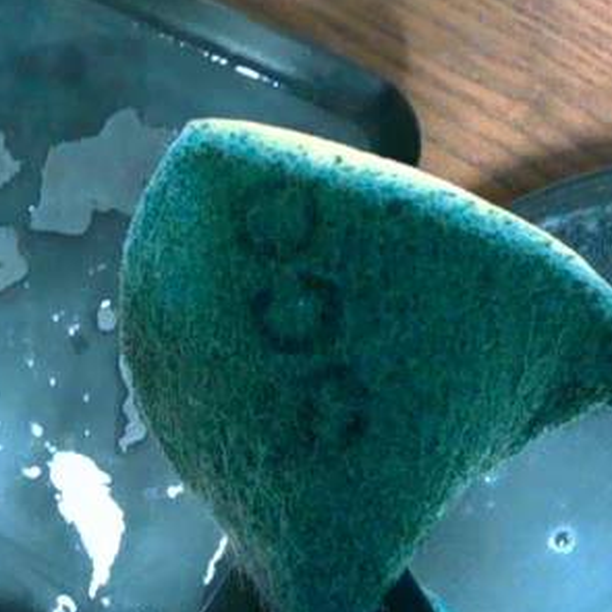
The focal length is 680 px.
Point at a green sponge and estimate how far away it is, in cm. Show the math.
Location: (376, 330)
Opposite edges: (175, 464), (493, 207)
Apparent span = √((493 − 175)² + (464 − 207)²) = 409 px
Physical span ≈ 4.5 cm
Distance = focal length × physical span / apparent span = 680 × 4.5 / 409 = 7.5 cm
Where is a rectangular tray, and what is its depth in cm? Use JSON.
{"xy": [34, 63], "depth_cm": 25.6}
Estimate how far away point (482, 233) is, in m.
0.069
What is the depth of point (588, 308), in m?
0.072
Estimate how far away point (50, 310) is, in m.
0.269
